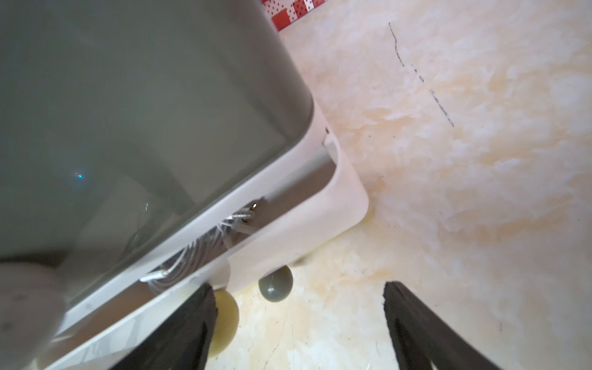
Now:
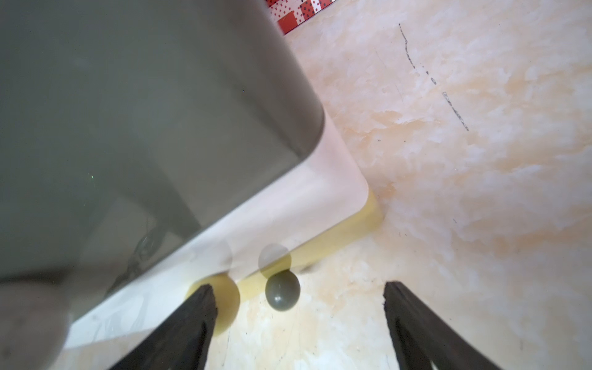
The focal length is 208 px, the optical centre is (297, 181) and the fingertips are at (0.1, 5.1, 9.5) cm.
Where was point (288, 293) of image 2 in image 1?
[281, 285]
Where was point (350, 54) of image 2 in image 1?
[342, 51]
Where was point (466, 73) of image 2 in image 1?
[452, 71]
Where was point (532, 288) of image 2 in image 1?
[512, 273]
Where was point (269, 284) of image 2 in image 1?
[263, 278]
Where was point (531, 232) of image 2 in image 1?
[510, 222]
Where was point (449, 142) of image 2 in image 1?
[436, 137]
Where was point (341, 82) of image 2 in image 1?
[333, 79]
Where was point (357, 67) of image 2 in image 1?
[348, 65]
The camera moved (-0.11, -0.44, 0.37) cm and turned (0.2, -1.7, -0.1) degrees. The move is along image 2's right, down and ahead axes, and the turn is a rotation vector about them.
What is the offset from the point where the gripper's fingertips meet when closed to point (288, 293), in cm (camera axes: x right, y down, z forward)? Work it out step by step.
Match in image 1: (281, 285)
Lens distortion: small
Corrected for the turn = (281, 285) rotated by (-0.2, 1.7, 0.1) degrees = (287, 286)
Disparity in y = 286 − 293 = -7 px, too small to triangulate
Depth ≈ 16.0 cm
Right of the camera ≈ -0.7 cm
Down from the camera ≈ 8.0 cm
From the fingertips = (right, down, depth) − fingertips = (-0.7, 8.0, 16.0) − (0.1, 5.1, 9.5) = (-0.8, 2.9, 6.5) cm
Is that point where the fingertips would close? no
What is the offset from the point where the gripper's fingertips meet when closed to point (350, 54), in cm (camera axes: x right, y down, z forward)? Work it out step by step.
Match in image 1: (342, 51)
Lens distortion: small
Corrected for the turn = (342, 51) rotated by (-0.2, 1.7, 0.1) degrees = (349, 51)
Disparity in y = 51 − 54 = -3 px, too small to triangulate
Depth ≈ 25.8 cm
Right of the camera ≈ 6.5 cm
Down from the camera ≈ -14.8 cm
From the fingertips = (right, down, depth) − fingertips = (6.5, -14.8, 25.8) − (0.1, 5.1, 9.5) = (6.4, -19.9, 16.3) cm
Is that point where the fingertips would close? no
